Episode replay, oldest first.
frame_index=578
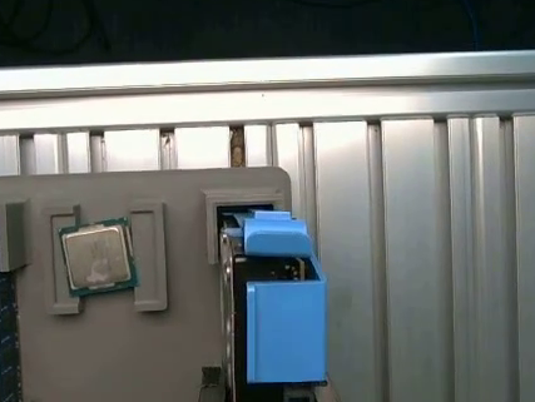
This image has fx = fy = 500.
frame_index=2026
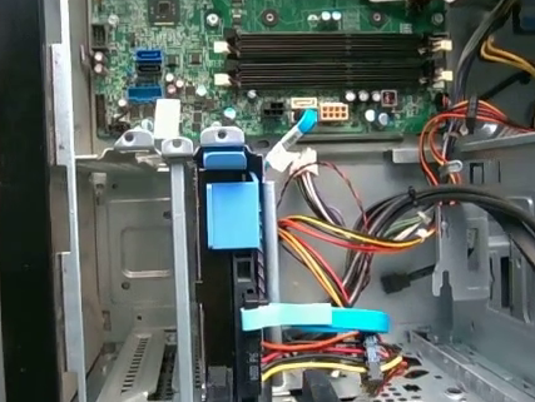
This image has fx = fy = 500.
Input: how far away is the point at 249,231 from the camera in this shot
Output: 197mm
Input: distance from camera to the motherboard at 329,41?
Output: 339mm
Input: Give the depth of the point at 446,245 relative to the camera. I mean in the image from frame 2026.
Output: 313mm
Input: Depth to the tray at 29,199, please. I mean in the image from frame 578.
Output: 264mm
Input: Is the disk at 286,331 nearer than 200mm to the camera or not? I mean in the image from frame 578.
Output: yes
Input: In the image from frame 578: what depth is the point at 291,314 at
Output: 119mm
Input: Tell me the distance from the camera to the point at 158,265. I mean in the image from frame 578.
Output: 265mm
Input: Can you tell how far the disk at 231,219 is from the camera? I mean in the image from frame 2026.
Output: 196mm
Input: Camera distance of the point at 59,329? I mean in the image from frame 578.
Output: 271mm
